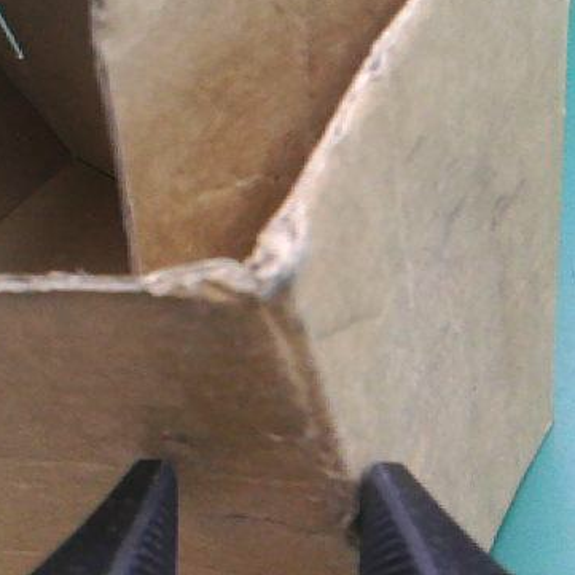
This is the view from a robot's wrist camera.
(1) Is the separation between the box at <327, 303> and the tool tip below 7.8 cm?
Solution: yes
